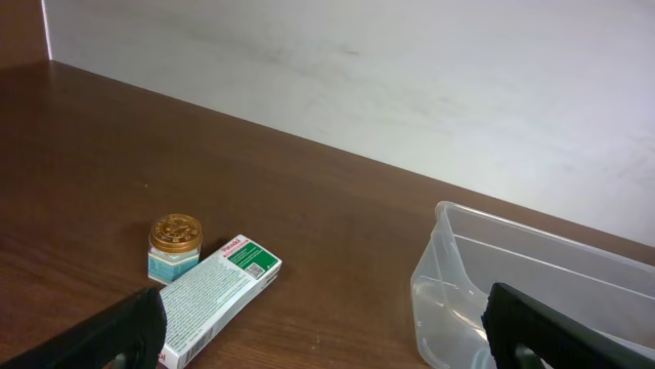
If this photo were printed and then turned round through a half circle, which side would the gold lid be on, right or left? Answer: right
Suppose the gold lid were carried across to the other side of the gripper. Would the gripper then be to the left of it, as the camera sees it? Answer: yes
